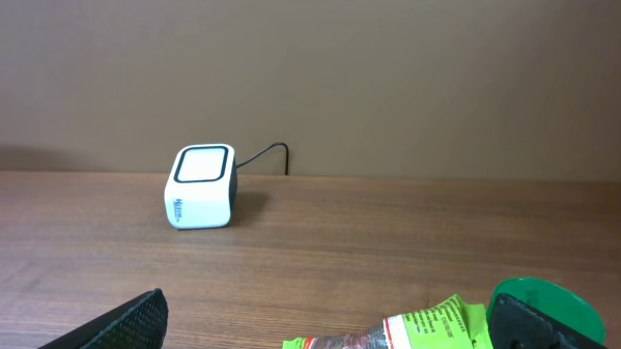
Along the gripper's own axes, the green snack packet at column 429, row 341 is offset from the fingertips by 0.07 m to the right, 0.12 m down and 0.09 m forward.
